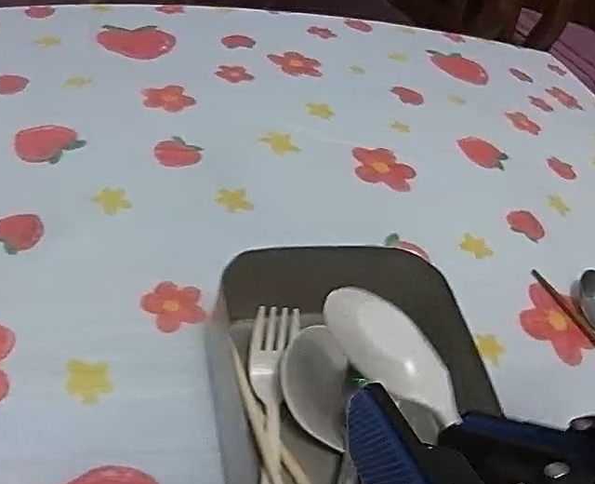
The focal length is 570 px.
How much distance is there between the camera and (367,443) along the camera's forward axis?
11.5cm

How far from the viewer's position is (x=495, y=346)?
0.35m

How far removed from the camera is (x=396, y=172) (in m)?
0.46

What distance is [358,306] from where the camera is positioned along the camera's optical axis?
0.728 ft

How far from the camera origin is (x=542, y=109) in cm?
63.8

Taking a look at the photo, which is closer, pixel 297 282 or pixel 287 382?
pixel 287 382

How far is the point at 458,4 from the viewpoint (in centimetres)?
91.7

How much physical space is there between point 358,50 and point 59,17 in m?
0.33

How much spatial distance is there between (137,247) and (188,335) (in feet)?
0.23

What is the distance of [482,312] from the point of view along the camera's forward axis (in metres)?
0.37

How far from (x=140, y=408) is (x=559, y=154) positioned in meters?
0.50

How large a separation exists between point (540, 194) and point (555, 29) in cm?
54.4

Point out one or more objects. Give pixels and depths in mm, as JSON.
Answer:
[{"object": "tablecloth", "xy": [72, 133], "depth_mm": 404}, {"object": "fork", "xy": [272, 347], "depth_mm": 282}, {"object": "pale spoon", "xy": [310, 384], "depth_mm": 265}, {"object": "grey metal tray", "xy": [351, 268], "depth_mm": 304}, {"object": "white plastic spoon", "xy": [389, 342], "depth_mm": 211}]

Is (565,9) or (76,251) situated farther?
(565,9)

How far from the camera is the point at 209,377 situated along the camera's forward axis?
28.4 cm

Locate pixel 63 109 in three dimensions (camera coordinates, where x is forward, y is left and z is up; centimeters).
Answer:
(42.3, 18.4, 10.8)

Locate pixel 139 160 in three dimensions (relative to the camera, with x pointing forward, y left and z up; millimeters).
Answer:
(396, 112, 59)

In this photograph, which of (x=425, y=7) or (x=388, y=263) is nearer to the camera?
(x=388, y=263)
